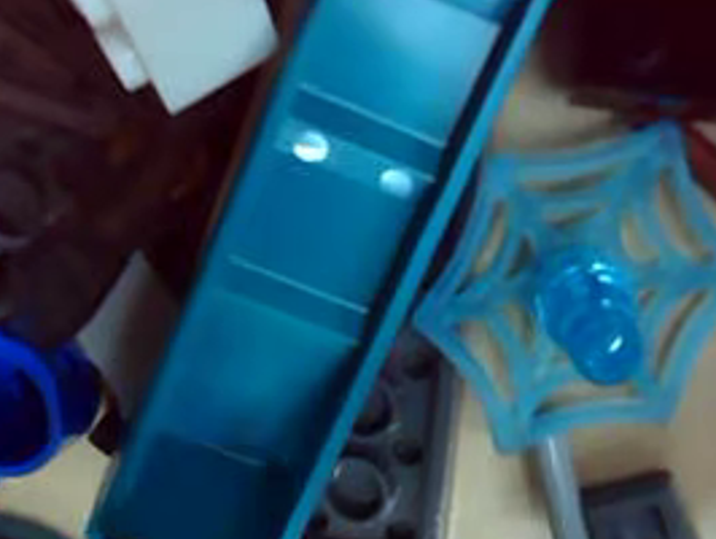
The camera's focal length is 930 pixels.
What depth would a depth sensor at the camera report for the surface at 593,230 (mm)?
158
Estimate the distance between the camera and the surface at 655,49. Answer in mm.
142
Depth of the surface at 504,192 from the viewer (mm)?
157
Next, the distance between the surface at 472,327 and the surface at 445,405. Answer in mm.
14
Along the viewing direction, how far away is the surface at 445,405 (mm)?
158
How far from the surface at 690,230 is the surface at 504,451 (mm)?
48
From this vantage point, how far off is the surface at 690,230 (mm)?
159
